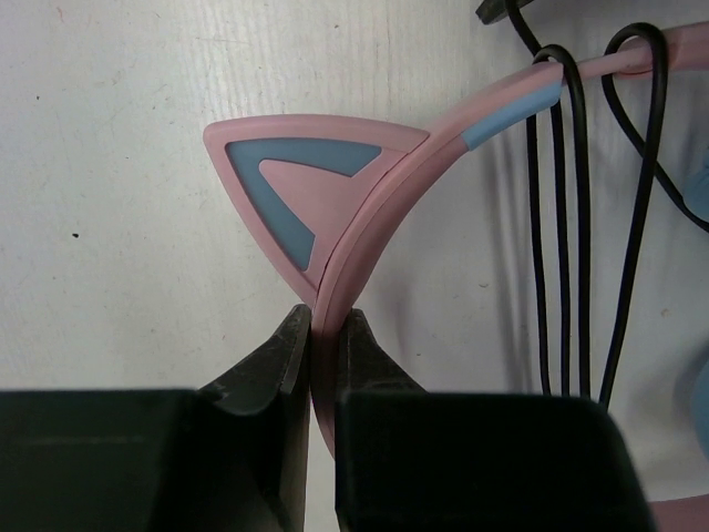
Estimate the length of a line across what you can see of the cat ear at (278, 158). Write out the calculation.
True size ~ 3.8 cm
Edges: (225, 121), (356, 211)
Size in pixels = sqrt((356 - 225)**2 + (211 - 121)**2) = 159 px
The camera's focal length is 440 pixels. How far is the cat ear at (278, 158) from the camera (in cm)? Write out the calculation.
Distance from the camera = focal length * true size / size in pixels = 440 * 3.8 / 159 = 10.5 cm
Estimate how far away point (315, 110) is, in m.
0.165
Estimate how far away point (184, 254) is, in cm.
19.8
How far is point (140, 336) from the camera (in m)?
0.218
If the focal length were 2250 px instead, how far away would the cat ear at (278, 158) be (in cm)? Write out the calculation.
Distance from the camera = focal length * true size / size in pixels = 2250 * 3.8 / 159 = 53.8 cm
